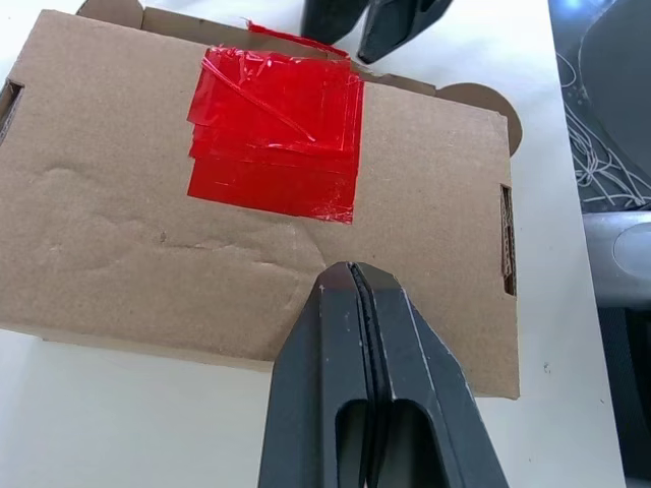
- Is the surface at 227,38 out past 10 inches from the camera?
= No
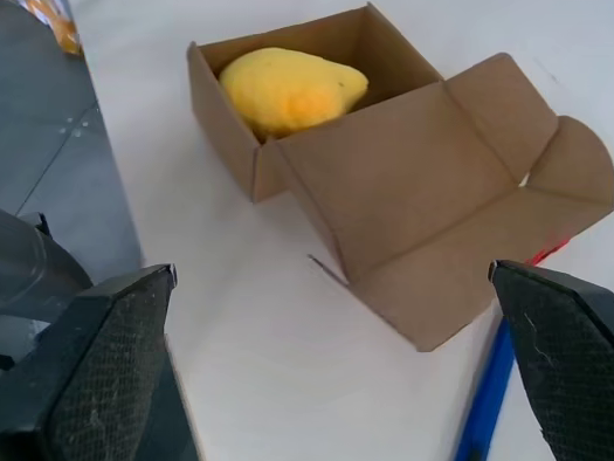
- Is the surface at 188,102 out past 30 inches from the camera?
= No
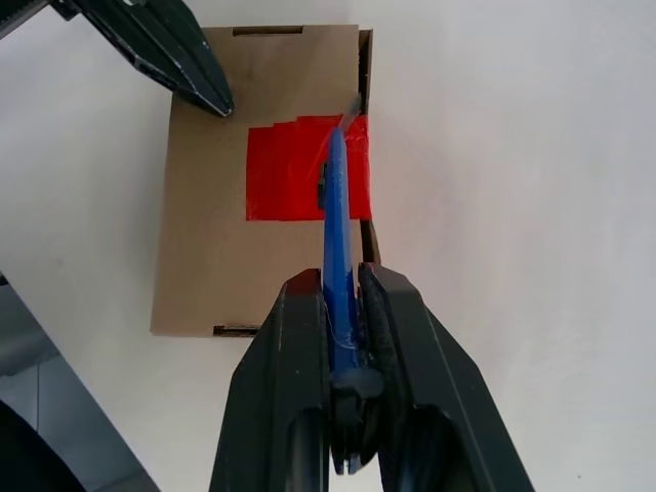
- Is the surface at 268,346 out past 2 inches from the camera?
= Yes
